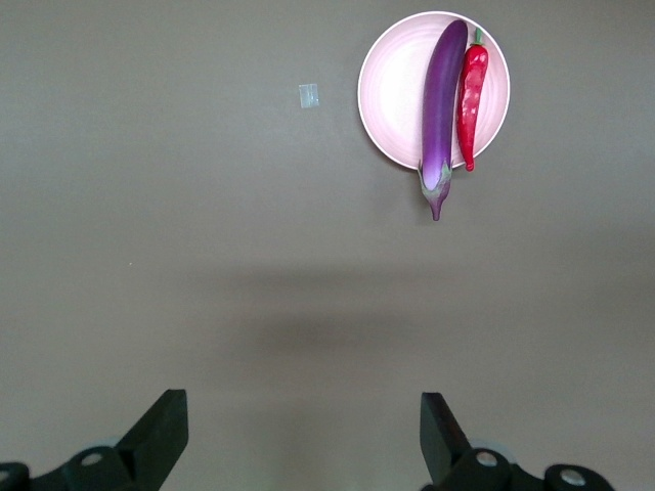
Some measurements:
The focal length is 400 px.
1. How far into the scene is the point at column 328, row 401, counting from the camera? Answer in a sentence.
The depth is 606 millimeters.
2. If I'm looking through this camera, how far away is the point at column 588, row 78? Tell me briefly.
Depth: 530 millimeters.
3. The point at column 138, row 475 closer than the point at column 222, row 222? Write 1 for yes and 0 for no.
1
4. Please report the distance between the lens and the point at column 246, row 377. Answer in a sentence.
It's 600 millimeters away.
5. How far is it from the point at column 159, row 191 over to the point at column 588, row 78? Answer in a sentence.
That's roughly 609 millimeters.
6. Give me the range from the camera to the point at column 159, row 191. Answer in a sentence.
The depth is 555 millimeters.
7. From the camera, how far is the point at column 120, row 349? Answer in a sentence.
The depth is 593 millimeters.
